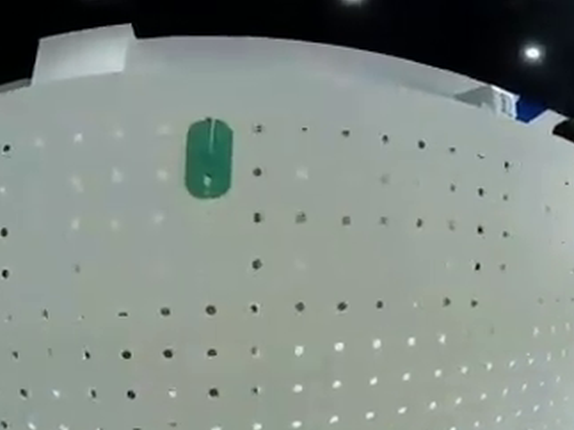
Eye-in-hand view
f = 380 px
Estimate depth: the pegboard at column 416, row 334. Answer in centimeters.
Roughly 22.9cm.

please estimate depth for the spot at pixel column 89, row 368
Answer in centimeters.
Roughly 18.9cm.

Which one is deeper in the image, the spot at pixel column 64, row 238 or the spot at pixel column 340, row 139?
The spot at pixel column 340, row 139.

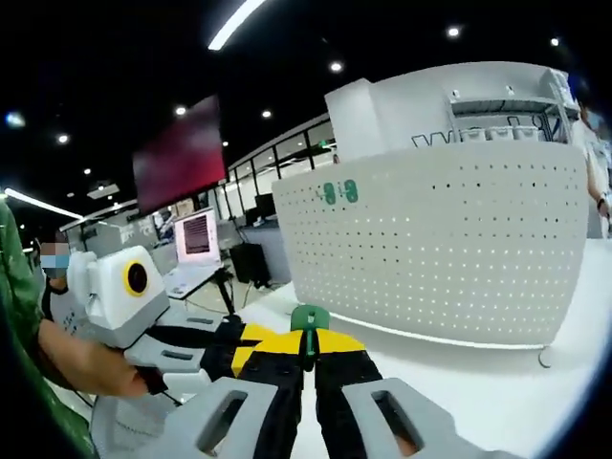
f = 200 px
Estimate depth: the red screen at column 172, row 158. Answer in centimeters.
Roughly 61.7cm.

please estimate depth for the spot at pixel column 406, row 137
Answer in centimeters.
Roughly 221.6cm.

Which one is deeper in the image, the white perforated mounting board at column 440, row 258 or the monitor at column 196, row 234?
The monitor.

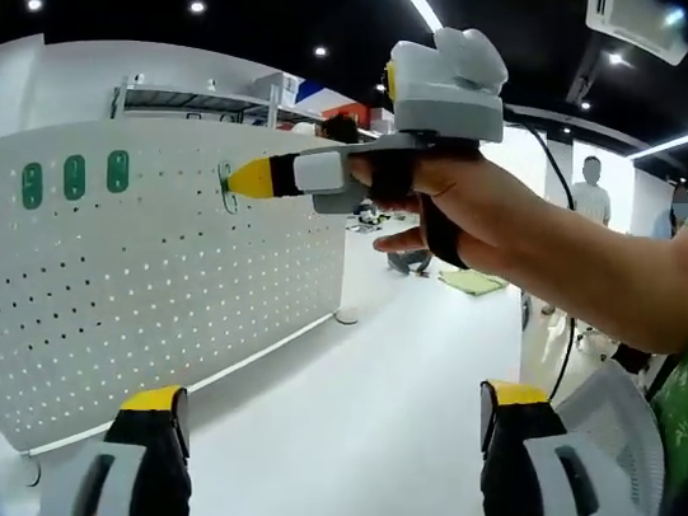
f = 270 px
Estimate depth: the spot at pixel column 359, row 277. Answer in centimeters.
Roughly 84.8cm.

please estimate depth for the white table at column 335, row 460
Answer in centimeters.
Roughly 25.2cm.

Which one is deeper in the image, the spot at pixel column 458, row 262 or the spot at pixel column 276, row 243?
The spot at pixel column 276, row 243.

